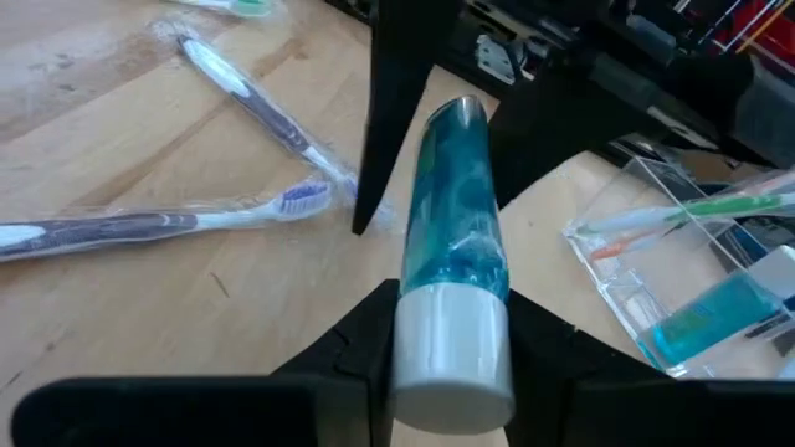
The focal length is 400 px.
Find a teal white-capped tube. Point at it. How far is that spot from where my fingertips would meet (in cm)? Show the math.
Where the fingertips would meet: pixel (437, 293), depth: about 10.9 cm
Teal white-capped tube: pixel (451, 359), depth: about 6.7 cm
Forward = object depth - fingertip depth = 6.7 - 10.9 = -4.2 cm
Right of the fingertips: about -0.2 cm
Down from the fingertips: about 0.4 cm
Distance = sqrt(forward^2 + right^2 + down^2) = sqrt((-4.2)^2 + (-0.2)^2 + 0.4^2) = 4.2 cm
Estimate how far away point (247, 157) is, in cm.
21.9
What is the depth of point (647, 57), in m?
0.116
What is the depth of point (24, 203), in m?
0.148
